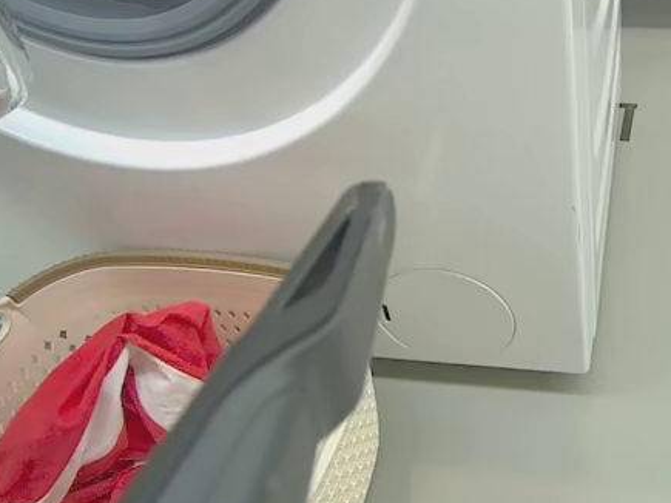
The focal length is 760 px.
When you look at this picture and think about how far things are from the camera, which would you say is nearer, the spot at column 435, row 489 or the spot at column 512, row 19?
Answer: The spot at column 512, row 19, it seems.
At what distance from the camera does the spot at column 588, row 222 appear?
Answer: It's about 0.534 m away.
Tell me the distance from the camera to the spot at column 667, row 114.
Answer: Depth: 0.867 m.
